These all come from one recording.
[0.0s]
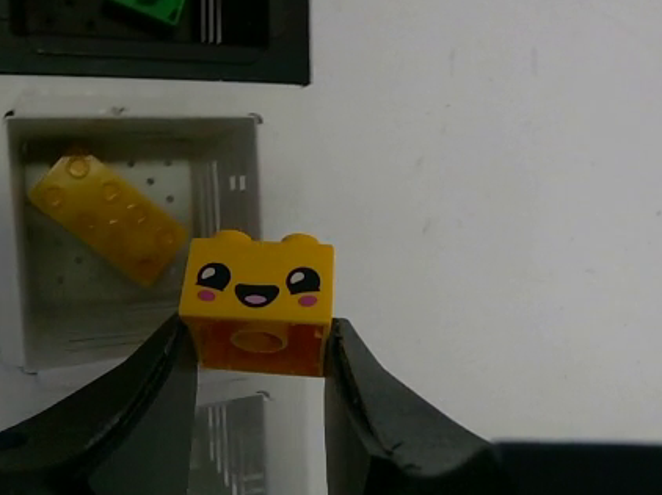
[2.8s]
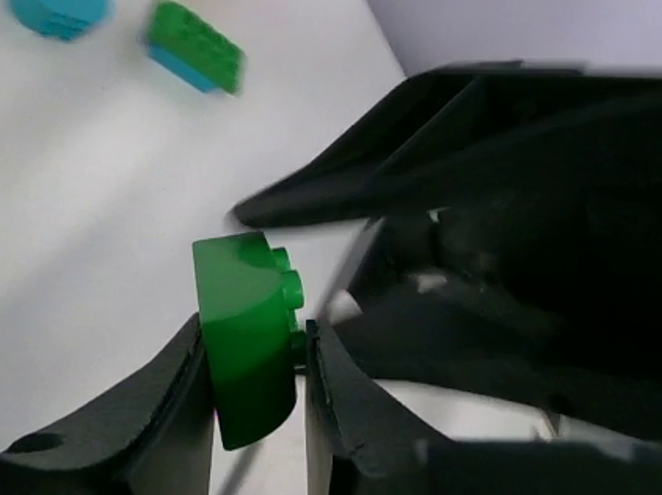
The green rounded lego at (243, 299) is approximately two centimetres in width.
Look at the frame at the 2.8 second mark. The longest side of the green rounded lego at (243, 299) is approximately five centimetres.
